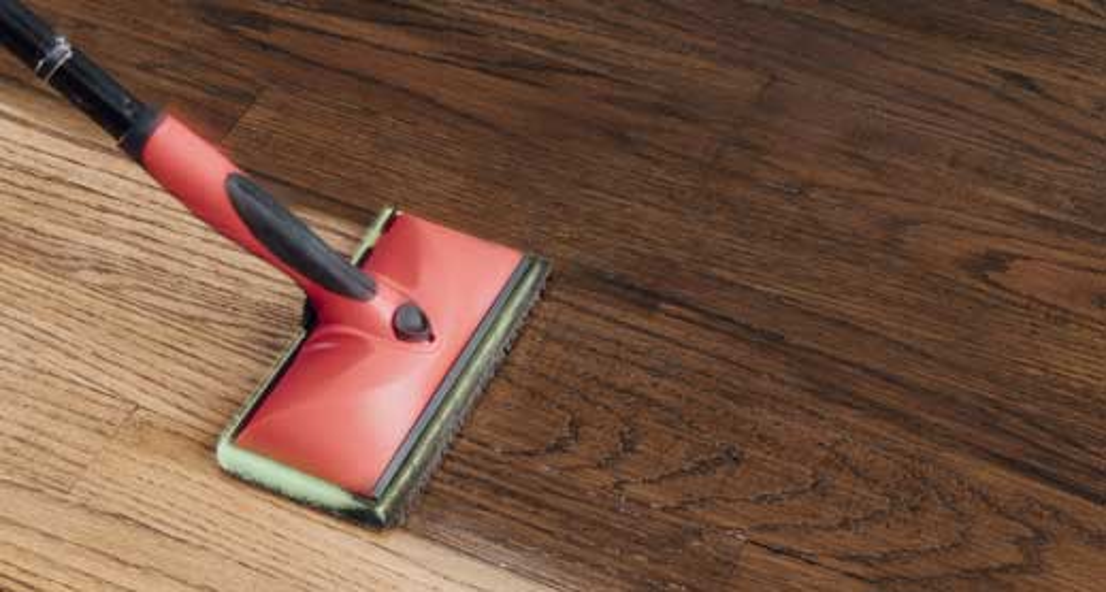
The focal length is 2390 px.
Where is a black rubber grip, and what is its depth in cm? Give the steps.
Pixel: (295, 241)
Endpoints: (226, 184), (369, 299)
Apparent span = √((369 − 226)² + (299 − 184)²) = 184 px
True span ≈ 12.0 cm
Depth = focal length × true span ÷ apparent span = 2390 × 12.0 ÷ 184 = 155.9 cm
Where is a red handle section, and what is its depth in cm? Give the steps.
Pixel: (248, 214)
Endpoints: (150, 137), (365, 299)
Apparent span = √((365 − 150)² + (299 − 137)²) = 269 px
True span ≈ 17.5 cm
Depth = focal length × true span ÷ apparent span = 2390 × 17.5 ÷ 269 = 155.5 cm
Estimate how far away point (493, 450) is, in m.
1.693
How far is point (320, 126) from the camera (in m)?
1.903
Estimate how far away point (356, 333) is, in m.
1.633
